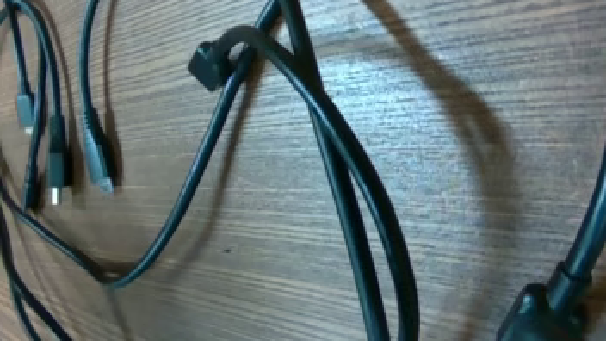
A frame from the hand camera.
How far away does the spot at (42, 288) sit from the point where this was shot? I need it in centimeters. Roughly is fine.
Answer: 36 centimeters.
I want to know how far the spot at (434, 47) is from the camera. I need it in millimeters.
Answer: 164 millimeters.
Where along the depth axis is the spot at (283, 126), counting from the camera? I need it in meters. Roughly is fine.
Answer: 0.21 meters.
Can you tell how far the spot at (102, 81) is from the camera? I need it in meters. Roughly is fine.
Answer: 0.29 meters.
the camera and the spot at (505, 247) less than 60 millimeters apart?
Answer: No.
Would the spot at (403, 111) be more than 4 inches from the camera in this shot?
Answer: Yes.
